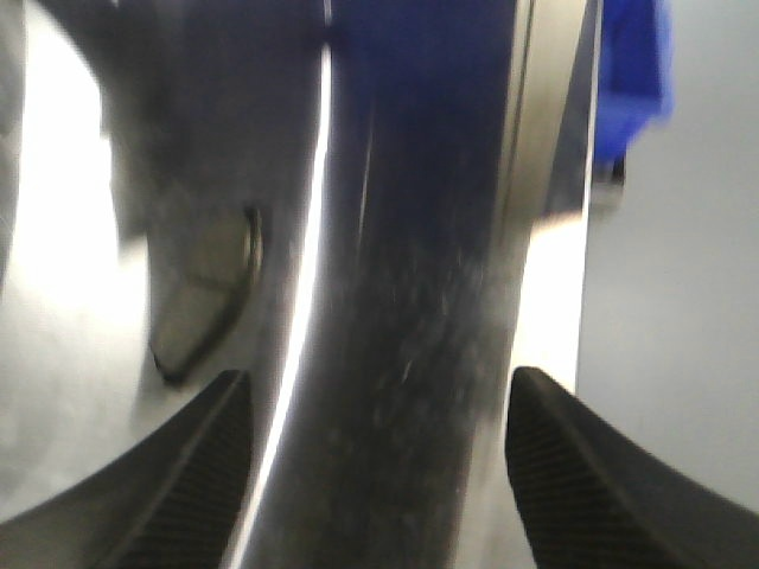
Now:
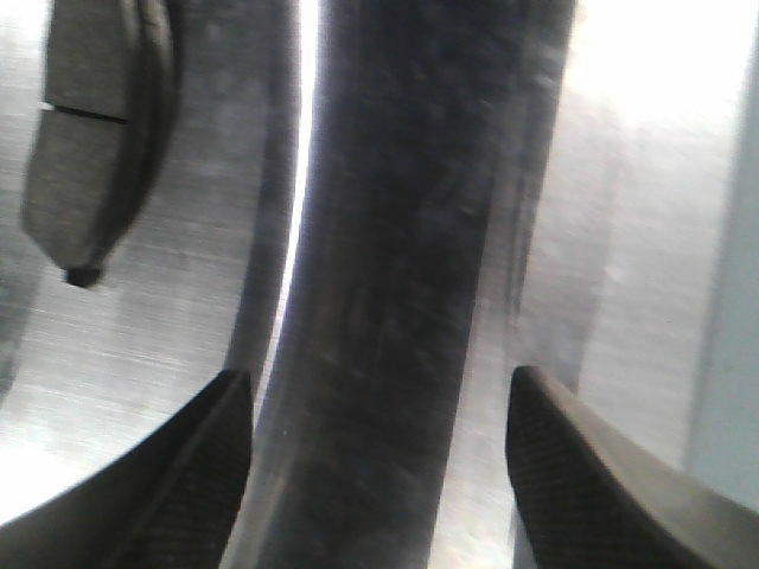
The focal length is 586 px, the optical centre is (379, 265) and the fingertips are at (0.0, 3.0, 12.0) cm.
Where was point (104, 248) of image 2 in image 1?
[195, 361]
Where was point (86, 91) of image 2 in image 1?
[215, 273]
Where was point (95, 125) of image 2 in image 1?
[211, 291]
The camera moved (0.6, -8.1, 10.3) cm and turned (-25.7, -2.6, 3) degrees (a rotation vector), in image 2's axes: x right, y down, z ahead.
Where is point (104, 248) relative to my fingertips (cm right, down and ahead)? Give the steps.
Same point in image 1: (195, 361)
Lens distortion: small
Without the rotation = (195, 361) rotated by (25.7, 2.6, -3) degrees = (218, 102)
Parallax in y = 102 - 248 = -146 px
Pixels from centre = 102 - 265 = -163 px
Depth = (focal length * move down - pixels from centre * move ahead) / parallax = (586 * (-8.1) - (-163) * 10.3) / (-146) = (-4746.6 - (-1678.9)) / (-146) = -3067.7 / (-146) = 21.0 cm
Right of the camera = (x - centre x) * depth / focal length = (104 - 379) * 21.0 / 586 = -9.9 cm
Down from the camera = (y - centre y) * depth / focal length = (248 - 265) * 21.0 / 586 = -0.6 cm
Offset = (right, down, depth) - fingertips = (-9.9, -0.6, 21.0) - (0.0, 3.0, 12.0) = (-9.9, -3.6, 9.0) cm
If I closed now, would that point be between the fingertips? no
